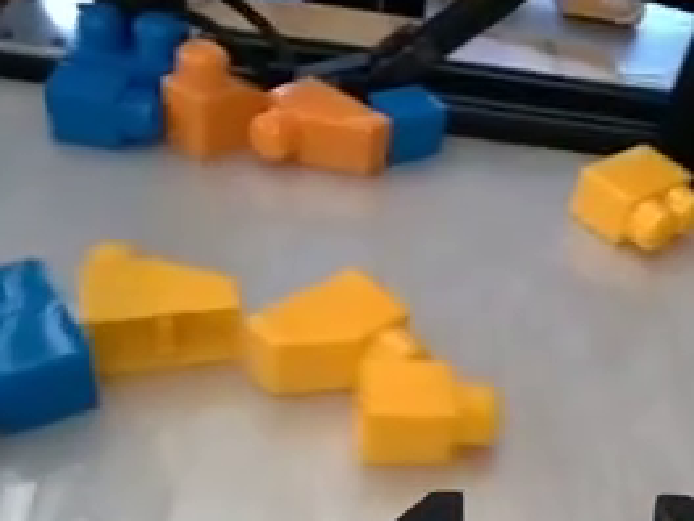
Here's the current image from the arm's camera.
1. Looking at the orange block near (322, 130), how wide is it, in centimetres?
Approximately 5.0cm.
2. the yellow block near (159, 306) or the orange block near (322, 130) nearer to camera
The yellow block is nearer the lens.
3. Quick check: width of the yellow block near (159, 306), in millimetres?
62mm or so.
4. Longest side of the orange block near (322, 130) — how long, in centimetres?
It's 7.3cm long.
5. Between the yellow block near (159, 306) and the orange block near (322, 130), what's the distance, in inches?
Best guess: 7.0in.
